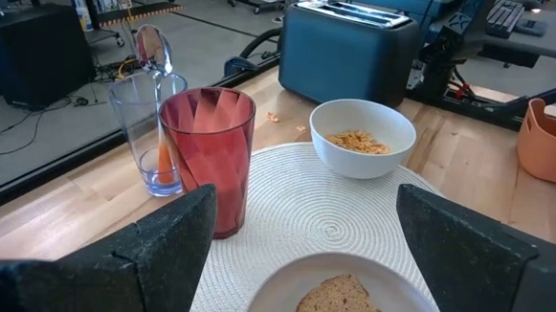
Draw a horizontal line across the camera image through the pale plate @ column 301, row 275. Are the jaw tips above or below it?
Above.
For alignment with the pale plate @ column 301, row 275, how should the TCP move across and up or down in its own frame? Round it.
1 cm to the right, 18 cm down.
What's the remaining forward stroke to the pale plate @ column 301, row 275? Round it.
About 15 cm.
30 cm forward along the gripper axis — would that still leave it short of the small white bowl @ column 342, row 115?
Yes.
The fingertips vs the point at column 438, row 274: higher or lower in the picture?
Higher.
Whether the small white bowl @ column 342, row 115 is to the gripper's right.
Yes.
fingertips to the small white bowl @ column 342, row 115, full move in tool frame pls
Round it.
9 cm to the right, 7 cm down, 39 cm forward.
